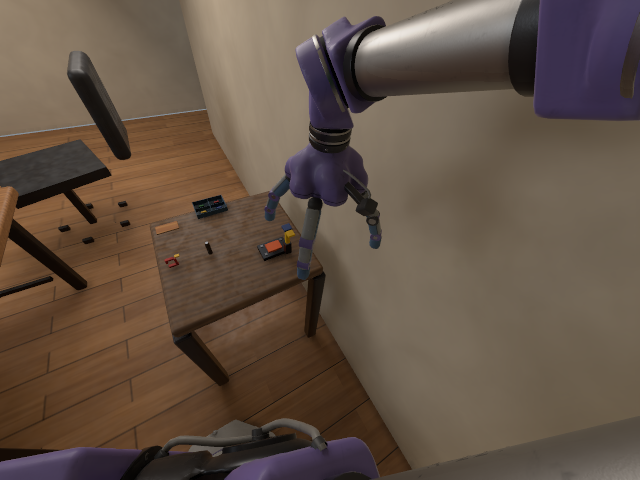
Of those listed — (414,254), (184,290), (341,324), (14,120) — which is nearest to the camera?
(414,254)

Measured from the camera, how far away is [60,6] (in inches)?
93.46

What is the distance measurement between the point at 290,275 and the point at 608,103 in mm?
953

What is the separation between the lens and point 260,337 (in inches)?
61.58

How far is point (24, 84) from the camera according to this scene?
2.589 meters

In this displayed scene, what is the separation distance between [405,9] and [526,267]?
53.6cm

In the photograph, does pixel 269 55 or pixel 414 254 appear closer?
pixel 414 254

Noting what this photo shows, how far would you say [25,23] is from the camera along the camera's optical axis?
2341 mm

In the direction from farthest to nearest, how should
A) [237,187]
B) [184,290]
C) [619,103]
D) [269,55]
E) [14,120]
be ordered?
[14,120] → [237,187] → [269,55] → [184,290] → [619,103]

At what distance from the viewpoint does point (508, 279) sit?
486 millimetres

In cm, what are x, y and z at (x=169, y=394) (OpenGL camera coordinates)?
(-80.1, -82.2, -133.5)

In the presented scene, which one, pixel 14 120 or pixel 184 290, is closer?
pixel 184 290

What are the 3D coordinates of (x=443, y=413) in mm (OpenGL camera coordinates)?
(407, -572, -828)

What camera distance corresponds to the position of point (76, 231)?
6.519 ft

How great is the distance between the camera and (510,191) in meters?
0.431

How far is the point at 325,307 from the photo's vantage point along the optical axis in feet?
5.062

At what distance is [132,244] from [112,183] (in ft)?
2.922

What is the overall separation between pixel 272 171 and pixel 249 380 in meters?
1.224

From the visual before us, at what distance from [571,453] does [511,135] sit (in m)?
0.462

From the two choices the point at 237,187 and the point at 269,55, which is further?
the point at 237,187

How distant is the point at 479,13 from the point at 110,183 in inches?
121.77

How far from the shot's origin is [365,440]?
50.11 inches

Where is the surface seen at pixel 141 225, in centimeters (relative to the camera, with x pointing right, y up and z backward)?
(-147.9, 12.0, -207.9)
